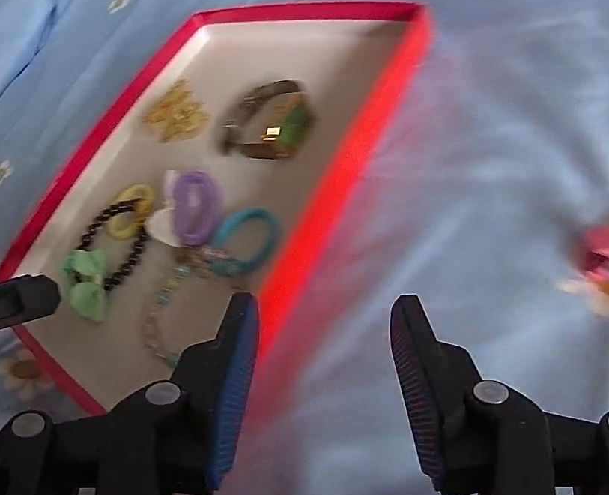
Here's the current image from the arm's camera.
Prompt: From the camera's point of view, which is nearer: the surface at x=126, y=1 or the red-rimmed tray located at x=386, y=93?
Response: the red-rimmed tray located at x=386, y=93

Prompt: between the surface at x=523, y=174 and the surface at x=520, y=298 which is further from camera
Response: the surface at x=523, y=174

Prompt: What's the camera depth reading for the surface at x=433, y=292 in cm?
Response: roughly 17.8 centimetres

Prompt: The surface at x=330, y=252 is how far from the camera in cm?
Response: roughly 21.1 centimetres

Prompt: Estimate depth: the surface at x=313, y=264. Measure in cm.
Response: roughly 20.9 centimetres

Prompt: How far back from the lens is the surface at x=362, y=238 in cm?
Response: roughly 20.8 centimetres

